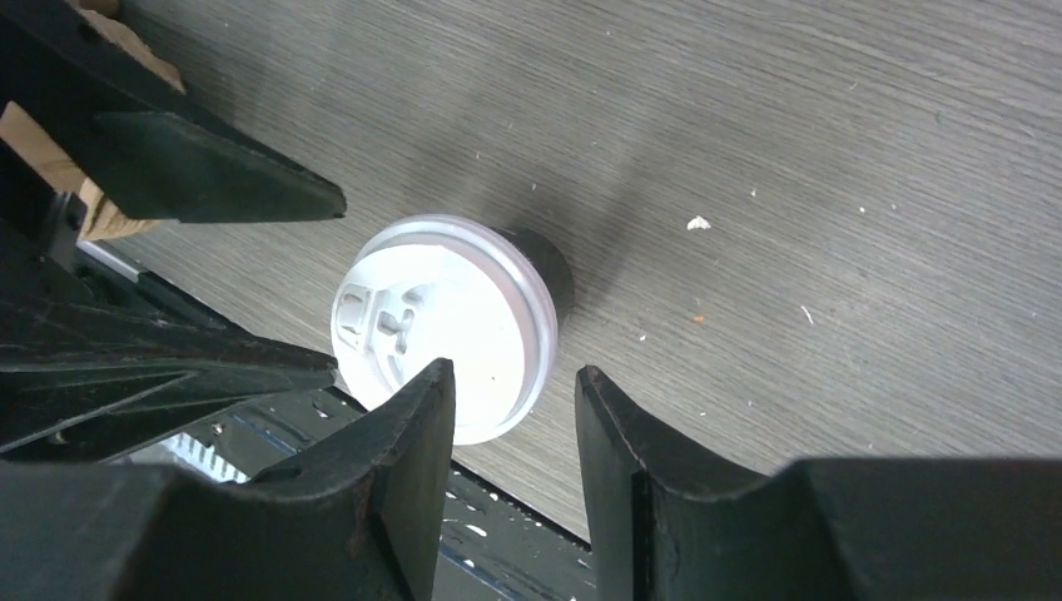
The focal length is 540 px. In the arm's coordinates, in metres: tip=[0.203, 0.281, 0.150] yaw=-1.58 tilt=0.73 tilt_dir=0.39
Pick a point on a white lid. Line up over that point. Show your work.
White lid: pixel (443, 294)
Where the gripper would land: (561, 330)
Gap right in the image: about -0.039 m
Gap up in the image: about 0.013 m
Image right, in the arm's axes = (cos(yaw), sin(yaw)) = (cos(-1.58), sin(-1.58)) = (-0.009, -1.000)
Image up, in the arm's axes = (-sin(yaw), cos(yaw)) = (1.000, -0.009)
Move = gap right * image right + gap up * image up = -0.039 * (-0.009, -1.000) + 0.013 * (1.000, -0.009) = (0.013, 0.039) m
New position = tip + move = (0.203, 0.281) + (0.013, 0.039) = (0.216, 0.320) m
Length of the move = sqrt(0.013^2 + 0.039^2) = 0.041 m
Lined up before the move (within 0.02 m)? 0.041 >= 0.02, so no
